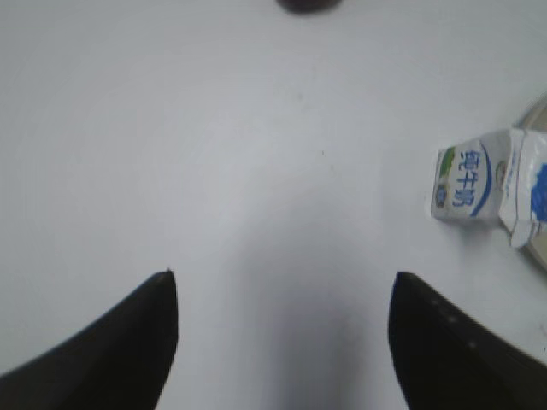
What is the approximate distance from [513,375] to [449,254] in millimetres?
329

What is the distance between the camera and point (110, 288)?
371 mm

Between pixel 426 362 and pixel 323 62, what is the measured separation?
33.7 cm

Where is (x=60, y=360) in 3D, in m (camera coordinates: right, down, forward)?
(-0.038, 0.030, 0.075)

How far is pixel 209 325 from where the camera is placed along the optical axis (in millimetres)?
370

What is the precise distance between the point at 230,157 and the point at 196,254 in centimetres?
9.2

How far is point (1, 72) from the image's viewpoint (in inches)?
15.17

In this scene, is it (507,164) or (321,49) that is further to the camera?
(321,49)

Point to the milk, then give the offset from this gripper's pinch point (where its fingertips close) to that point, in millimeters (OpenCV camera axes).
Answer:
(479,184), offset (148, -39, 191)

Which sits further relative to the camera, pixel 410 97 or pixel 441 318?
pixel 410 97

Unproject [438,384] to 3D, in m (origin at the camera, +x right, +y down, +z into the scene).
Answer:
(0.034, 0.040, 0.089)

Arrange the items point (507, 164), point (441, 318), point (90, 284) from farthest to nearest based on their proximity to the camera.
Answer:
point (90, 284) > point (507, 164) > point (441, 318)

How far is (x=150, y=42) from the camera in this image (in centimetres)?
39.0

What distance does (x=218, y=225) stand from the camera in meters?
0.378

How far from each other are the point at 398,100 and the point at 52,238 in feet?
1.101

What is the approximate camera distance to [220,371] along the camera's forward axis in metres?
0.367

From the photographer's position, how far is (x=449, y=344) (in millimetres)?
84

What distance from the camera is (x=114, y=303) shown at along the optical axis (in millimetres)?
370
